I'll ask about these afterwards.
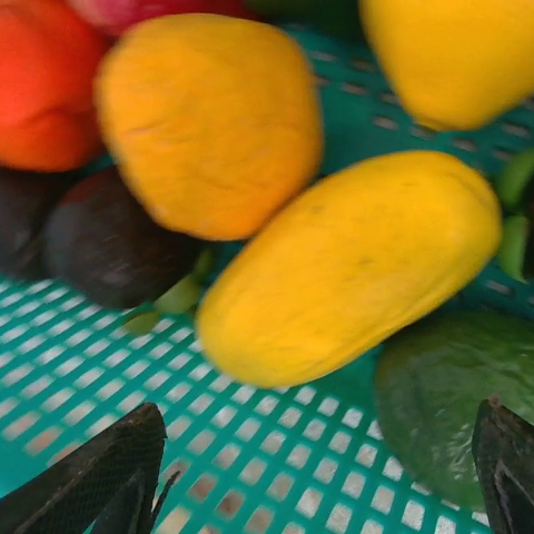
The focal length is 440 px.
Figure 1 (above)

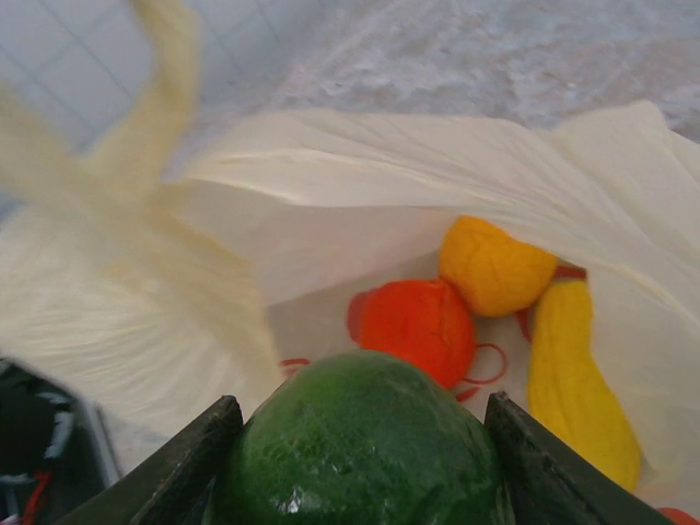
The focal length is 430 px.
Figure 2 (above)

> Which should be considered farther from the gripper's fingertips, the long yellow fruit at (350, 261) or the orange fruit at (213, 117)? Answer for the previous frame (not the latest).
the orange fruit
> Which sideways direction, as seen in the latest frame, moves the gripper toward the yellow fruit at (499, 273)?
right
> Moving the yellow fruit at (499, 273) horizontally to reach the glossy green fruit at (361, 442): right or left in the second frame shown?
left
